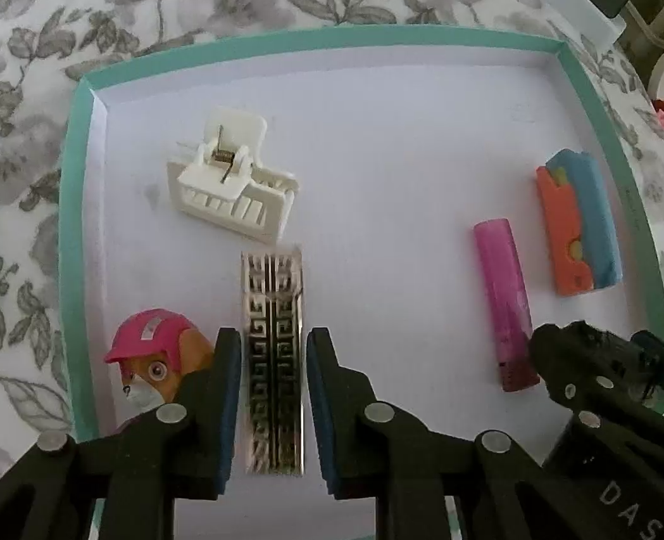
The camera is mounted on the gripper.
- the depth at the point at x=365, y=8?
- 210 millimeters
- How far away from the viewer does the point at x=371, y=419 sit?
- 81 millimeters
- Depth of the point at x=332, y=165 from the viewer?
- 182 millimeters
